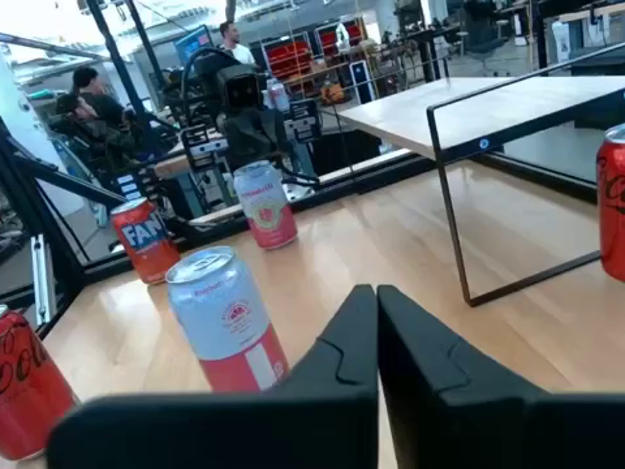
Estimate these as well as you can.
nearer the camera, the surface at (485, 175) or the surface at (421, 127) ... the surface at (421, 127)
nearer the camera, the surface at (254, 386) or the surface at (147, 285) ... the surface at (254, 386)
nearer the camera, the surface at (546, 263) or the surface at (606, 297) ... the surface at (606, 297)
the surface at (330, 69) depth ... 413.0 centimetres
